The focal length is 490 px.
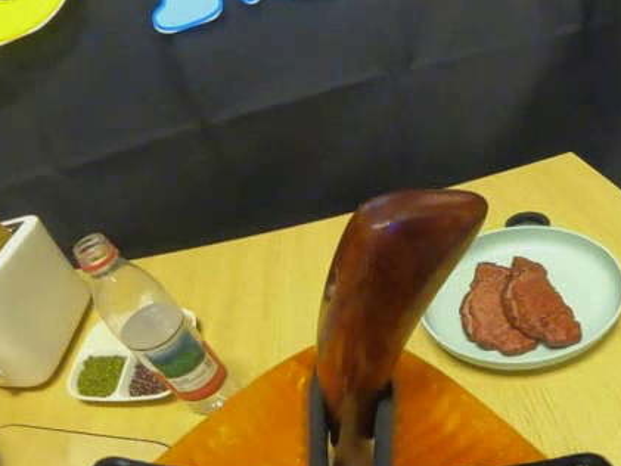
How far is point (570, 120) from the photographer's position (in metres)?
0.741

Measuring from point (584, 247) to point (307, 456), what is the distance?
0.422 metres

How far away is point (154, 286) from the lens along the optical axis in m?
0.367

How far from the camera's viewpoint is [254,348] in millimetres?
499

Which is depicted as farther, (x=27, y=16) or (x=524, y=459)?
(x=27, y=16)

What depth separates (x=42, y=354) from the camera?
51.6 cm

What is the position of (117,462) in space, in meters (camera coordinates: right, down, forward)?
(-0.038, 0.054, 0.079)

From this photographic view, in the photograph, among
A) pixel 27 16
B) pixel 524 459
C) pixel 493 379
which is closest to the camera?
pixel 524 459

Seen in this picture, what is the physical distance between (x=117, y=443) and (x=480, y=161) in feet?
2.372

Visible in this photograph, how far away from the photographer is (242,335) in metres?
0.522

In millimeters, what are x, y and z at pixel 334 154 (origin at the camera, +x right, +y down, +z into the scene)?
(38, -145, 768)

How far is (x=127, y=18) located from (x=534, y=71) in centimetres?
68.8

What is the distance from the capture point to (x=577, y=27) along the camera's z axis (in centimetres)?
65.5

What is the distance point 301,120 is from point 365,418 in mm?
678

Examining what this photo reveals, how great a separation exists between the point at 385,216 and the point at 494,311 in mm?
370

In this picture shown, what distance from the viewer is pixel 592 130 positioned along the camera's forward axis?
744mm

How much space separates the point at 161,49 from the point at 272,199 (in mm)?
338

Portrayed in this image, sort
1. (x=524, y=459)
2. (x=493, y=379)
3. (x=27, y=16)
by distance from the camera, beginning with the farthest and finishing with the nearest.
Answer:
1. (x=27, y=16)
2. (x=493, y=379)
3. (x=524, y=459)

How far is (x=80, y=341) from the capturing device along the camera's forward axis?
586mm

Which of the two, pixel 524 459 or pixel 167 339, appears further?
pixel 167 339

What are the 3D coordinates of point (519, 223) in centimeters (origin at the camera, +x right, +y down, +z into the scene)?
(24.3, -0.6, 52.0)

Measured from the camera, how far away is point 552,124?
2.448 ft

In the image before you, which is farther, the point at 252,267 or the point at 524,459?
the point at 252,267
